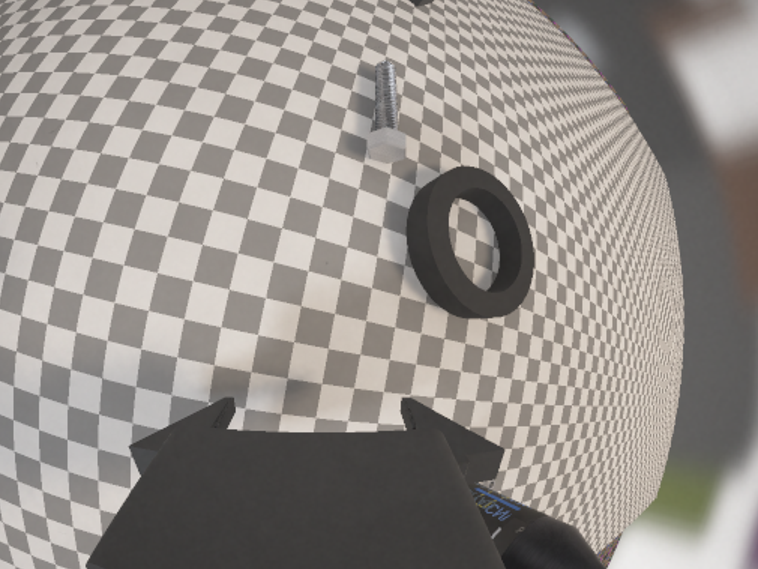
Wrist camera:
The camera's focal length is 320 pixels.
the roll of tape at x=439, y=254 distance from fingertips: 113 mm
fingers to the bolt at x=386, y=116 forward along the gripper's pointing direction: 85 mm
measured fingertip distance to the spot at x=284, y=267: 78 mm
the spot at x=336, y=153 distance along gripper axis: 83 mm
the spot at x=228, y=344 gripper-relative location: 48 mm left, 21 mm up, 25 mm forward
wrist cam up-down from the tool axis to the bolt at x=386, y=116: 157 mm up
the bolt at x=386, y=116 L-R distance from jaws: 43 mm right
